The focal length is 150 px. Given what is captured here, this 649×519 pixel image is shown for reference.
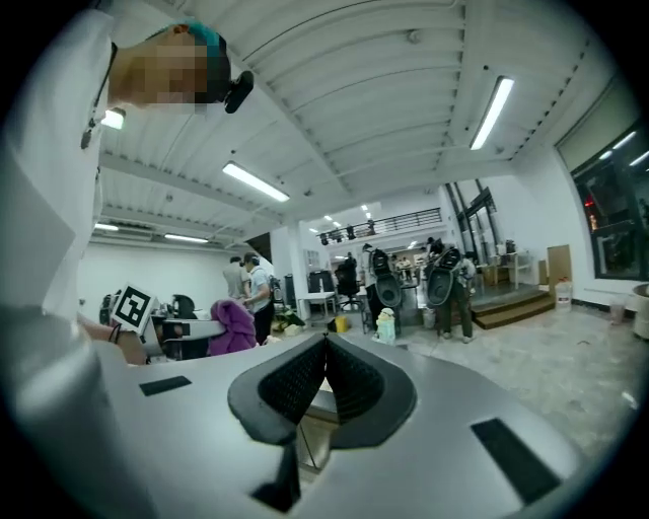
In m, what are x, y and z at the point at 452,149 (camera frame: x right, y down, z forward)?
(2.056, -1.769, 1.737)

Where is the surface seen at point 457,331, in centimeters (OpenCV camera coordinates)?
(203.0, 113.0, 179.1)

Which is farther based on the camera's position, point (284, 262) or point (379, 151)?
point (284, 262)

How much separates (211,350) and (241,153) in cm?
230.3

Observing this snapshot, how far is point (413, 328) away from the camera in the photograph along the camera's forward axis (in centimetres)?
238.2

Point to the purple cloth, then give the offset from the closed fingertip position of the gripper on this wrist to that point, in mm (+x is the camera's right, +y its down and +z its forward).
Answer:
(233, 325), offset (-145, 58, 113)

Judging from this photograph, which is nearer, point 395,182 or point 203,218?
point 395,182

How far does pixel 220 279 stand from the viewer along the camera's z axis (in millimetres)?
4486

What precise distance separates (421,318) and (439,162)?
2891 mm

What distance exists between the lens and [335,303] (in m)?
3.384

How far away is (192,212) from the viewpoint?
8.839 ft

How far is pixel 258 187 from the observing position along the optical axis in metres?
2.006

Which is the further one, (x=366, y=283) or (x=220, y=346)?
(x=366, y=283)

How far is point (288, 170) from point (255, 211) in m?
1.235

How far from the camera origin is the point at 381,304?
222.2 centimetres

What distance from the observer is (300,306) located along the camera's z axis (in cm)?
336.1

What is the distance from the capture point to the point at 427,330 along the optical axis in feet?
7.042

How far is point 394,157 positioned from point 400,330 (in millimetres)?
2817
